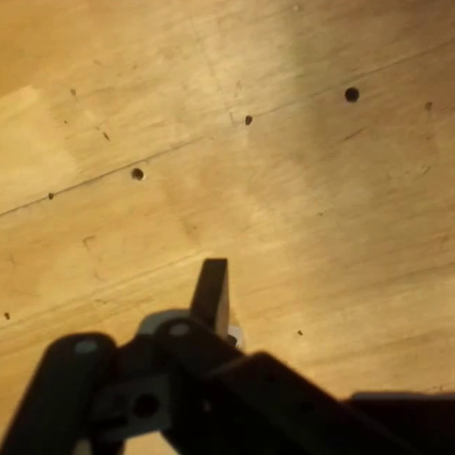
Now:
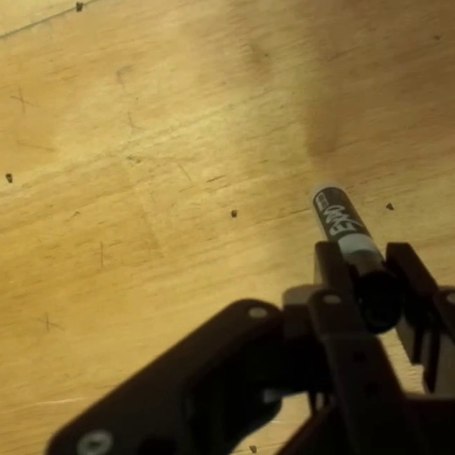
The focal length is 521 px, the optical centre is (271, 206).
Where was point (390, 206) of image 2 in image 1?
[300, 333]
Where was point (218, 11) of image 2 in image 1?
[155, 197]
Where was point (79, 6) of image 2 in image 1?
[50, 196]
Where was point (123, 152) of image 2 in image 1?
[93, 297]
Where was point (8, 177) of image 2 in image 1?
[6, 315]
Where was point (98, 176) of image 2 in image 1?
[75, 314]
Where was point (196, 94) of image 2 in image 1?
[145, 255]
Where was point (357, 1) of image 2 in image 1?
[259, 189]
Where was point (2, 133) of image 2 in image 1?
out of view
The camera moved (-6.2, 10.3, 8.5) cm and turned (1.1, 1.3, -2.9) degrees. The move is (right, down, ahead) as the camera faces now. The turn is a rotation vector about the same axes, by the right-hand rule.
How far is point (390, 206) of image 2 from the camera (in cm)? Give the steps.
Match in image 1: (300, 333)
Lens distortion: small
Without the rotation = (300, 333) rotated by (-1.1, -1.3, 2.9) degrees = (282, 345)
Parallax in y = 345 - 206 = 139 px
Pixels from centre = 345 - 206 = 139 px
Depth = (focal length × move down - pixels from centre × move ahead) / parallax = (521 × 10.3 - 139 × 8.5) / 139 = (5366.3 - 1181.5) / 139 = 4184.8 / 139 = 30.1 cm
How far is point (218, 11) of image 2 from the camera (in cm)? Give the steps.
Match in image 1: (155, 197)
Lens distortion: small
Without the rotation = (155, 197) rotated by (-1.1, -1.3, 2.9) degrees = (143, 201)
Parallax in y = 201 - 11 = 190 px
Pixels from centre = 201 - 206 = -5 px
Depth = (focal length × move down - pixels from centre × move ahead) / parallax = (521 × 10.3 - (-5) × 8.5) / 190 = (5366.3 - (-42.5)) / 190 = 5408.8 / 190 = 28.5 cm
